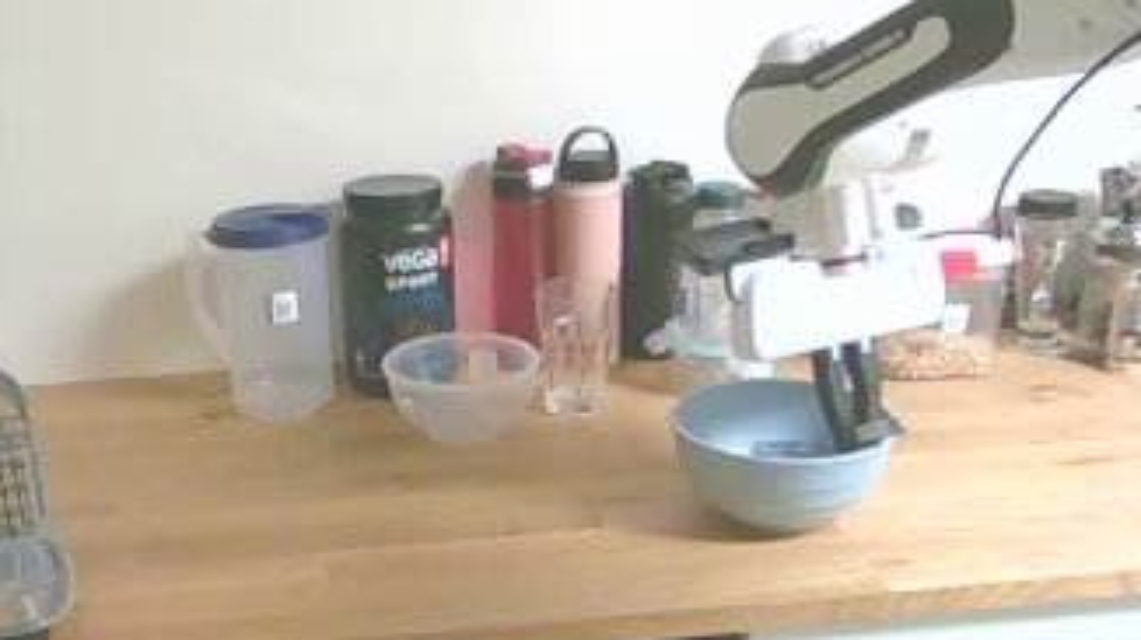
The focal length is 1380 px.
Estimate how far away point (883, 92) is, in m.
0.914
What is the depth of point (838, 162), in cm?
100.1
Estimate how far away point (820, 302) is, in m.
1.134
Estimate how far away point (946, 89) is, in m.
0.892
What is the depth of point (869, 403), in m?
1.163
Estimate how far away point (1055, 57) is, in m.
0.847
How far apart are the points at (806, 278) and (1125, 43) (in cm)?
33.6
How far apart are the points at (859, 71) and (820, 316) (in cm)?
25.6
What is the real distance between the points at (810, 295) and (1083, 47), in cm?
33.0
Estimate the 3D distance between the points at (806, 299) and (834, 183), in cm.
13.1
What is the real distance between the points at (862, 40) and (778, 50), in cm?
19.3
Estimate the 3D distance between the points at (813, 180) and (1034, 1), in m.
0.204
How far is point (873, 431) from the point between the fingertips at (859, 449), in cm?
2.0
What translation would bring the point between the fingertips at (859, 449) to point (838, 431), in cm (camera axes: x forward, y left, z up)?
-0.3, 1.9, 1.5
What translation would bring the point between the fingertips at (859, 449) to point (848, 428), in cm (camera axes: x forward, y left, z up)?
-1.8, 1.5, 1.8
